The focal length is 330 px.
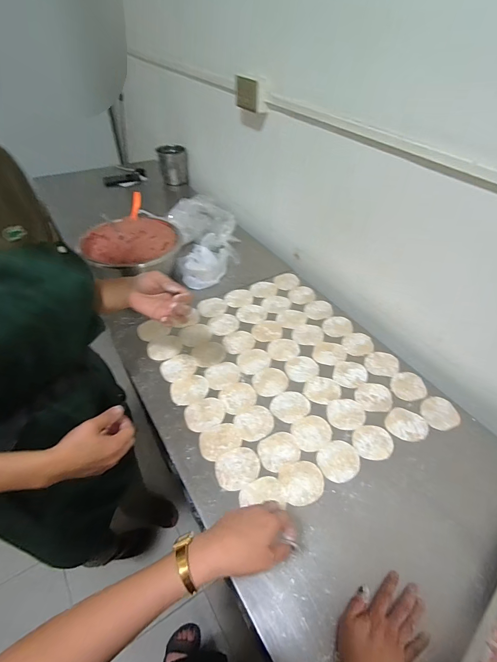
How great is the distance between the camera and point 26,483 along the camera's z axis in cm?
42.2

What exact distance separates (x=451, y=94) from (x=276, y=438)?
0.798 metres

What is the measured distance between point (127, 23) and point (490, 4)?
6.797 feet

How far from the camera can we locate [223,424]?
66.9cm

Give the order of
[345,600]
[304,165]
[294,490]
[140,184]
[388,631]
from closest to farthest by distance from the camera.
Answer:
[388,631]
[345,600]
[294,490]
[304,165]
[140,184]

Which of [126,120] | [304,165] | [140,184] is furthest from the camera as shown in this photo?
[126,120]

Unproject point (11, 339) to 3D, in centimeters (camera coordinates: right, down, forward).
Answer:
(-32.4, 1.5, 45.5)

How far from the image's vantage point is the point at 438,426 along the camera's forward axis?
2.193 feet

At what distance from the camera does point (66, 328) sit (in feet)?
1.800

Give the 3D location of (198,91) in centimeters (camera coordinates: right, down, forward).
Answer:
(-18.1, -86.7, 128.7)

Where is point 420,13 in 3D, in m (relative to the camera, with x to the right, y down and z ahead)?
(0.350, -0.634, 0.712)

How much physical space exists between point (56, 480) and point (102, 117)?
7.935 ft

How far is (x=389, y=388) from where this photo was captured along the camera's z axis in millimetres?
742

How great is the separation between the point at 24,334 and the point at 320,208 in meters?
0.857

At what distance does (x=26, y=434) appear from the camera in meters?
0.513

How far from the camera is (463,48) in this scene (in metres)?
0.682

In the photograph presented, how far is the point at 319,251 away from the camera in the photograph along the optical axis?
41.47 inches

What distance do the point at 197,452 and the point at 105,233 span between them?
72.4 centimetres

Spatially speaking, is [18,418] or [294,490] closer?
[18,418]

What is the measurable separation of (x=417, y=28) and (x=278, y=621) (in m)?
1.127

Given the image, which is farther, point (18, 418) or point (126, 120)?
point (126, 120)

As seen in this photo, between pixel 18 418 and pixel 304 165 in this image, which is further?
pixel 304 165

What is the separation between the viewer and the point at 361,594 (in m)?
0.451
